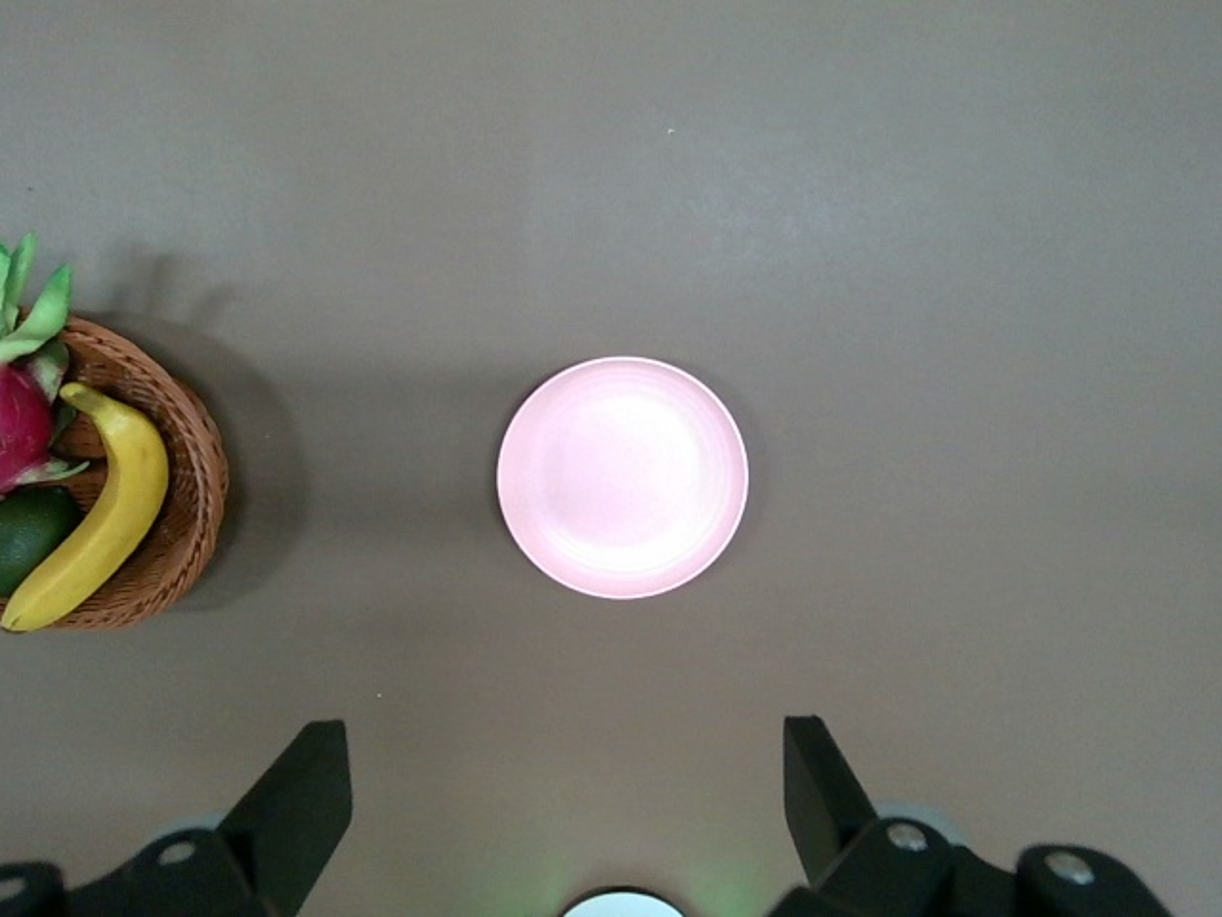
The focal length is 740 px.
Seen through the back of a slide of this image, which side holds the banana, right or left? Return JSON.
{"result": "right"}

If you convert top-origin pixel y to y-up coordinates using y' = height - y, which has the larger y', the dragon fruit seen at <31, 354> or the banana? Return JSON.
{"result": "the dragon fruit"}

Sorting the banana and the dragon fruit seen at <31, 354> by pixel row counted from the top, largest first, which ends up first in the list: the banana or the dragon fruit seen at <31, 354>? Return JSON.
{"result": "the banana"}

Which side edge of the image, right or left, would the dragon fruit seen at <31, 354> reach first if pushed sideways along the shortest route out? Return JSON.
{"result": "left"}

